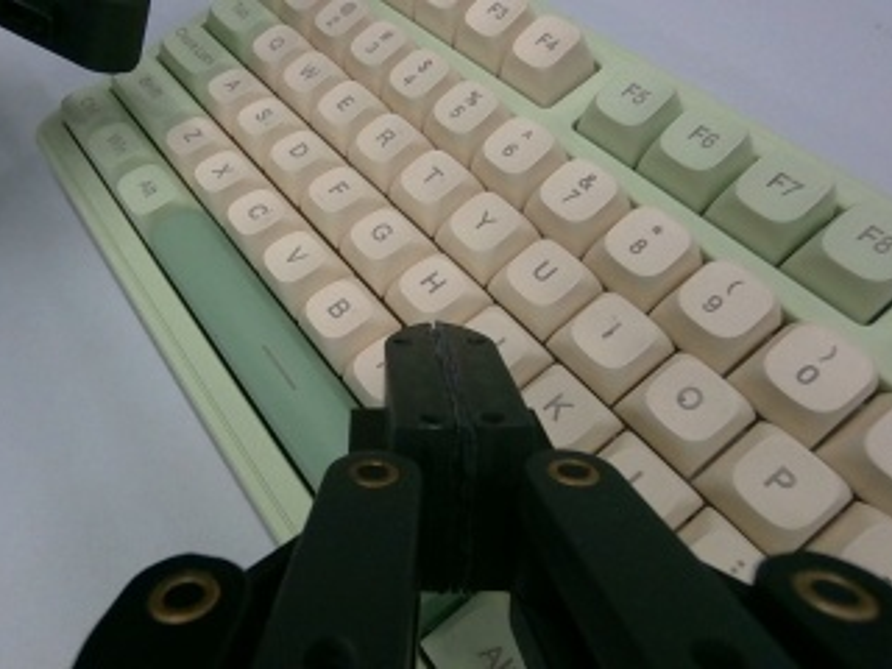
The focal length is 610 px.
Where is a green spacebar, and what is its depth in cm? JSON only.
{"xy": [302, 397], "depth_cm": 12.7}
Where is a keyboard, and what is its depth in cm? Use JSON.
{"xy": [358, 168], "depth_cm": 16.1}
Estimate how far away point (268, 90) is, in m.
0.185
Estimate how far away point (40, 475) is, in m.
0.160
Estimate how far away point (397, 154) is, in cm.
15.3
